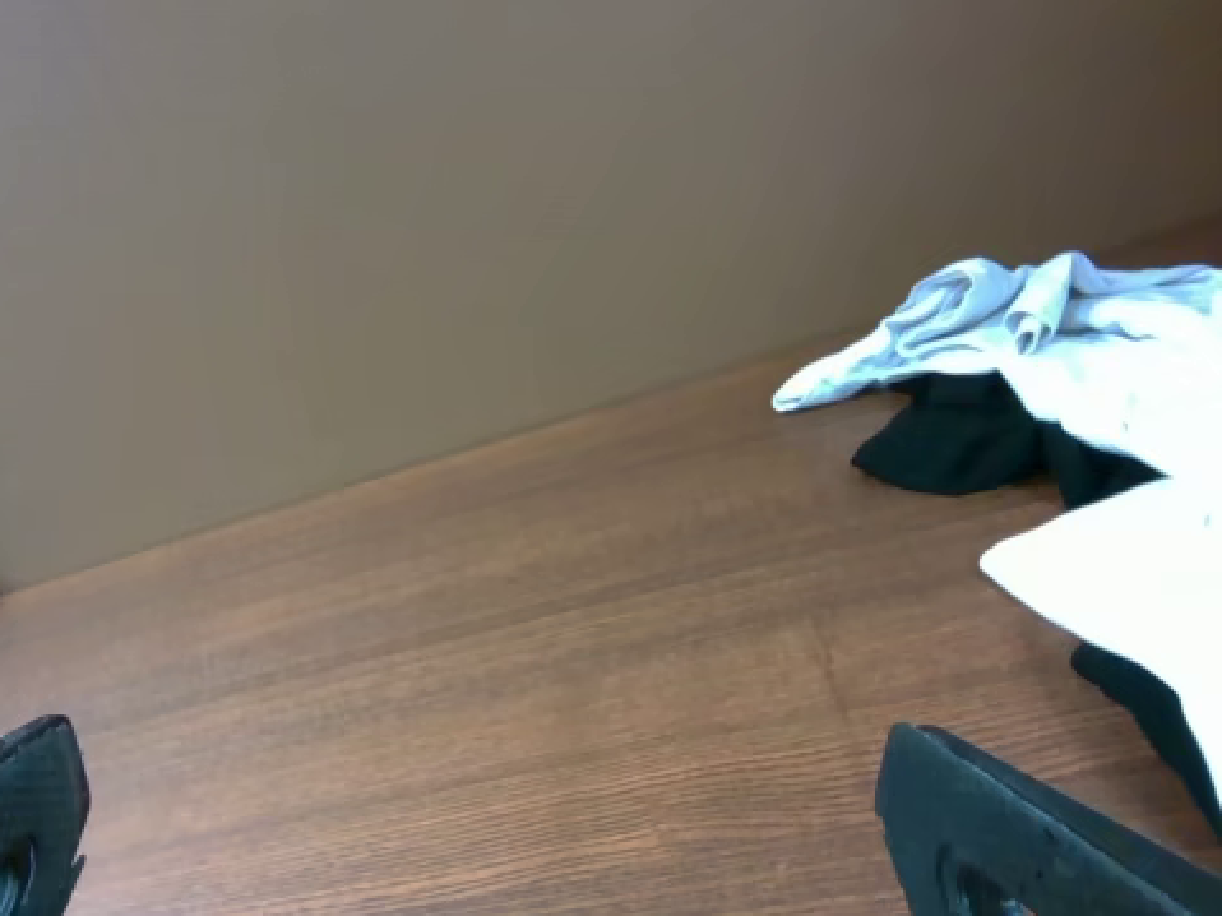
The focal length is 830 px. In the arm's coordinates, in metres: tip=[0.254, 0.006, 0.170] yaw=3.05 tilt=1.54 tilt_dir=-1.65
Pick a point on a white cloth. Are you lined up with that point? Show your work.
White cloth: at (1162, 358)
Where the gripper would land if lowered straight down: below the picture
Offset right in the picture ≈ 0.265 m
Offset up in the picture ≈ 0.288 m
Picture right, in the arm's axes = (cos(yaw), sin(yaw)) = (cos(3.05), sin(3.05)) = (-0.996, 0.091)
Picture up, in the arm's axes = (-sin(yaw), cos(yaw)) = (-0.091, -0.996)
Move = offset right · picture right + offset up · picture up = 0.265 · (-0.996, 0.091) + 0.288 · (-0.091, -0.996) = (-0.290, -0.263) m
Target = tip + move = (0.254, 0.006) + (-0.290, -0.263) = (-0.036, -0.257) m
Distance to move = √((-0.290)² + (-0.263)²) = 0.391 m
Lined up (within 0.02 m)? 0.391 ≥ 0.02, so no
